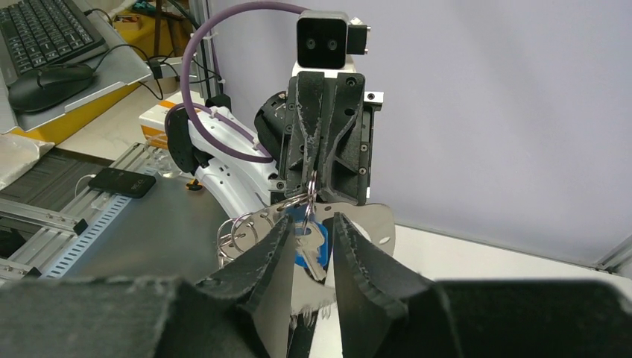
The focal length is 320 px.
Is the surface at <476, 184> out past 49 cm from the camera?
Yes
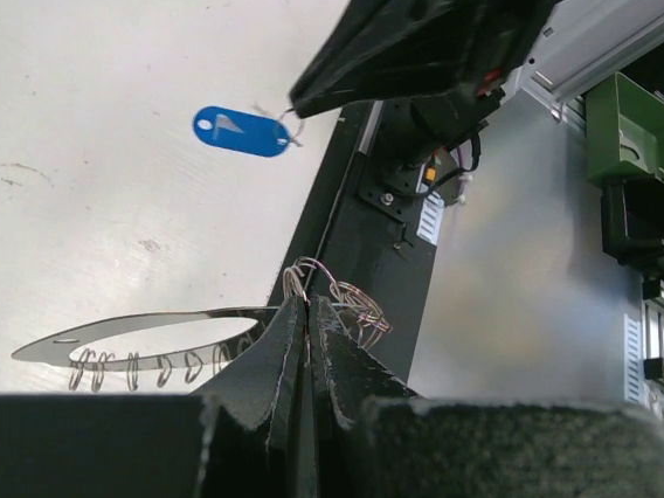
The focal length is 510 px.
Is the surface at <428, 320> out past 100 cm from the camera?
No
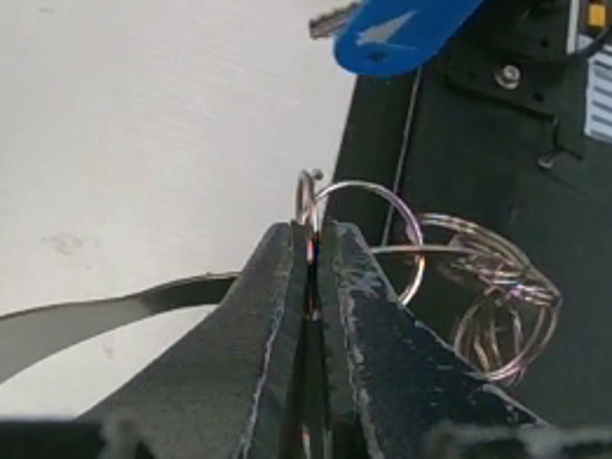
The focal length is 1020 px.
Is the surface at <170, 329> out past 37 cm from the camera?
Yes
